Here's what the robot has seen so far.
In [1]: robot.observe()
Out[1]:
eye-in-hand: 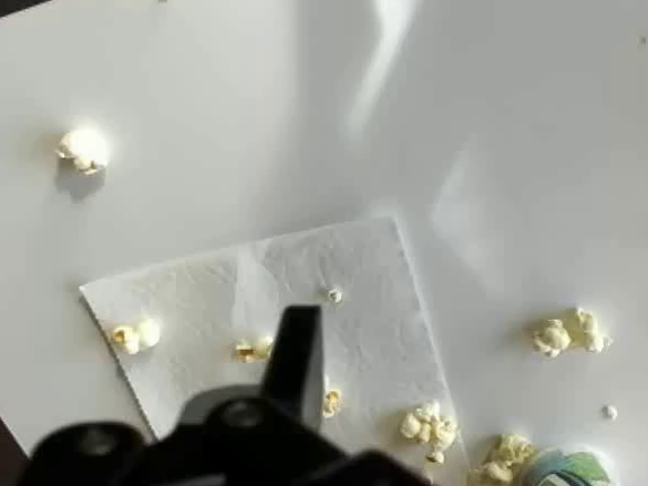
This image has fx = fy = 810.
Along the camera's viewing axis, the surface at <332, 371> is 479 mm out.
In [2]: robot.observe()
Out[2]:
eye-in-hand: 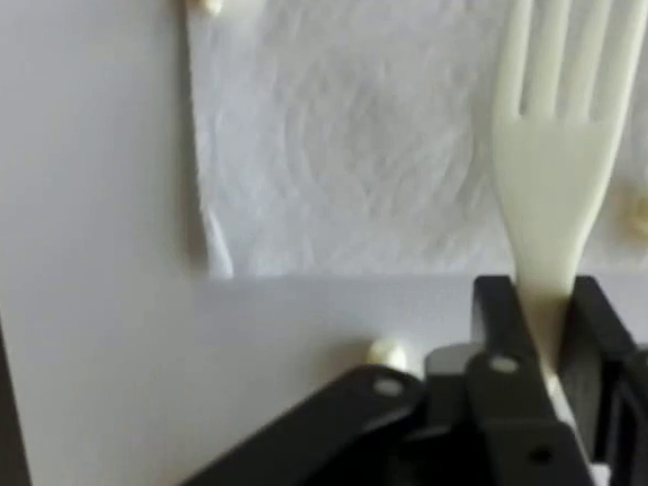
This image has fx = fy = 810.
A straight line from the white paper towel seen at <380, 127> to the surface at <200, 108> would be 57 mm long.
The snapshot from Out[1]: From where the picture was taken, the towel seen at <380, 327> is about 462 mm away.
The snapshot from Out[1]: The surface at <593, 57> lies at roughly 383 mm from the camera.
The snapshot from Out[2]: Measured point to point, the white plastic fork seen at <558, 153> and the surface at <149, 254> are 152 mm apart.
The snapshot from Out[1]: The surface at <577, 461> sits 484 mm from the camera.
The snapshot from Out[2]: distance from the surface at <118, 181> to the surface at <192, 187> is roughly 25 mm
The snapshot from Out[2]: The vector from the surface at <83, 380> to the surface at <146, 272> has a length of 46 mm.
